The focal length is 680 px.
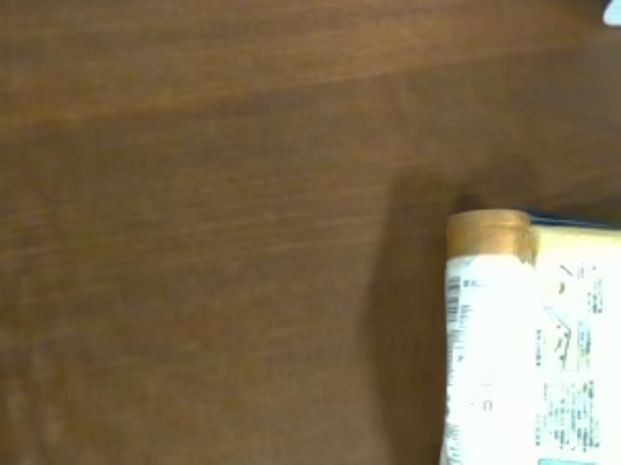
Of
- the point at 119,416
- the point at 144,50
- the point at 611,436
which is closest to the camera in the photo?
the point at 611,436

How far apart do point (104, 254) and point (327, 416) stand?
6.50 inches

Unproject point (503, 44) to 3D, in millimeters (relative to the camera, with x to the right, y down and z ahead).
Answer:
(128, -124, 445)

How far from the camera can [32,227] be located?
0.408 metres

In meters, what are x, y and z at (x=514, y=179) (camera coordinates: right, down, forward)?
(0.130, -0.034, 0.431)

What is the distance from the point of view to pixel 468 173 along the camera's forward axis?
43.0 cm

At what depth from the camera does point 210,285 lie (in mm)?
409

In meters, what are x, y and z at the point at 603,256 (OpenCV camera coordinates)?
(0.159, 0.013, 0.363)

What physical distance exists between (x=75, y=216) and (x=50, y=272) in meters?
0.037

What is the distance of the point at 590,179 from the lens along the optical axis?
0.434m

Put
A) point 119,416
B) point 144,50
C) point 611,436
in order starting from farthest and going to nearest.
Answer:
point 144,50 > point 119,416 > point 611,436

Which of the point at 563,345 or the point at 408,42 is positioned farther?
the point at 408,42

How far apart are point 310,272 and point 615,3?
26.0cm

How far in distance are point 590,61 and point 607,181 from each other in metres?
0.083

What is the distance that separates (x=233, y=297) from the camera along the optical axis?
1.341ft

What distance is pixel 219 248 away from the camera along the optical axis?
0.413 metres

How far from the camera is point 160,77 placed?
428mm

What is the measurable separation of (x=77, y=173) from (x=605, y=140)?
0.338 meters

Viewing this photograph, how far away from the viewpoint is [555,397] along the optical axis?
0.361 meters

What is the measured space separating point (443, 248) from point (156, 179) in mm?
183

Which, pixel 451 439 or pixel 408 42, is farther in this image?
pixel 408 42

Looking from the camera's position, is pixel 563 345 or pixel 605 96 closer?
pixel 563 345

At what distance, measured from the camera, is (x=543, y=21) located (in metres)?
0.450
